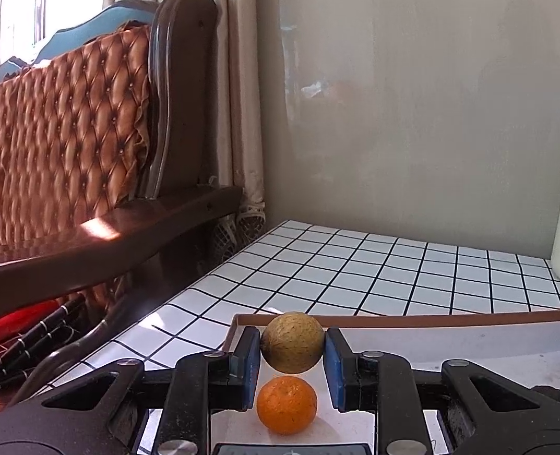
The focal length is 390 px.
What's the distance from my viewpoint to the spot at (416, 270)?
47.7 cm
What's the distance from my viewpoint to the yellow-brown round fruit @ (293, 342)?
13.3 cm
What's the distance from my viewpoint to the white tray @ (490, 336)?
28.5 cm
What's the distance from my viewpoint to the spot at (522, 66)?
45.9 cm
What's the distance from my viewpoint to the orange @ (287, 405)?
22.6 cm
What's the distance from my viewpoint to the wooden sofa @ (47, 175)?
64.4 cm
